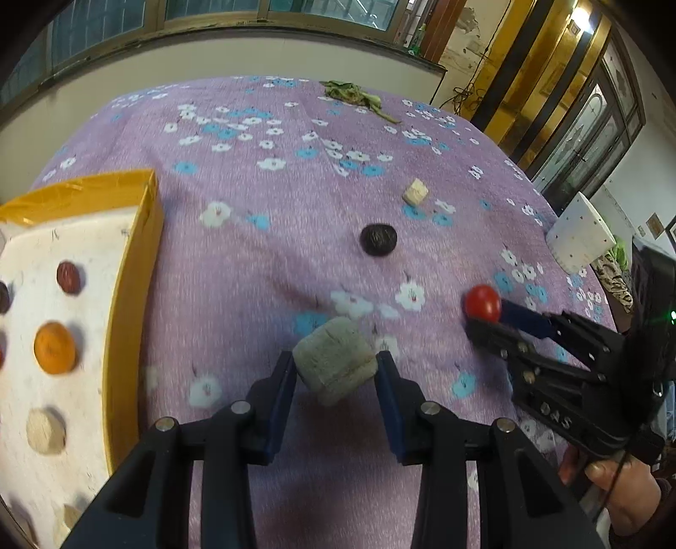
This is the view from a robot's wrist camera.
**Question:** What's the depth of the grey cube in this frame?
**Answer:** It's 0.102 m away.

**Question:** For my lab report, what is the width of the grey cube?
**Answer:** About 0.033 m across.

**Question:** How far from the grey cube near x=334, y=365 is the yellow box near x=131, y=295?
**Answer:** My estimate is 0.107 m.

